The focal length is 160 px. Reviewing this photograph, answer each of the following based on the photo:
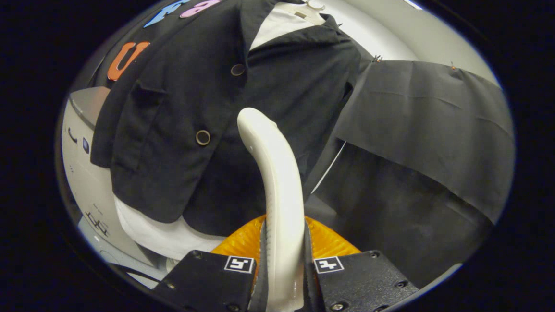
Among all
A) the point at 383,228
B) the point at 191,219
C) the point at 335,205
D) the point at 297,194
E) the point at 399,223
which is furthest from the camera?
the point at 335,205

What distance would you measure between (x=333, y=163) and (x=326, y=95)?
70.3 centimetres

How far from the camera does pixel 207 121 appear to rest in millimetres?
205

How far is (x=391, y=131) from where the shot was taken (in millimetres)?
519

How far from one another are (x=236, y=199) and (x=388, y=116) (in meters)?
0.712

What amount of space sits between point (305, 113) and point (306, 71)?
90 millimetres

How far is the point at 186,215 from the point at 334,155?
0.828 m

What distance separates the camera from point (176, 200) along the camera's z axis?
0.204 m

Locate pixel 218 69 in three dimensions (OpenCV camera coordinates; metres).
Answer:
(-0.091, -0.147, 0.184)

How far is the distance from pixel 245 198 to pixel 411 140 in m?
0.614

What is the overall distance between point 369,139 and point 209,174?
26.39 inches

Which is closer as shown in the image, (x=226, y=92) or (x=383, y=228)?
(x=226, y=92)

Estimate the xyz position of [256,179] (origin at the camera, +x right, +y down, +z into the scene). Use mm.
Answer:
(-36, 46, 260)

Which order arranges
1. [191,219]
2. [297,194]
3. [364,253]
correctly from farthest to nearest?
[191,219] > [297,194] > [364,253]

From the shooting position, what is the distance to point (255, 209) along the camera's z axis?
27.6 centimetres

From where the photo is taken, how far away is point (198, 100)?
19.2cm

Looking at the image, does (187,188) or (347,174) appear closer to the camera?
(187,188)

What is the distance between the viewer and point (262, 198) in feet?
0.901

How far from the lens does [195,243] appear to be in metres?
0.245

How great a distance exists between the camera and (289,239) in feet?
0.304

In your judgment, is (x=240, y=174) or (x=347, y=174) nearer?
(x=240, y=174)

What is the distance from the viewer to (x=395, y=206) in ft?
1.498

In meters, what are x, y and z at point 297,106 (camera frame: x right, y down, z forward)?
(0.033, -0.097, 0.249)
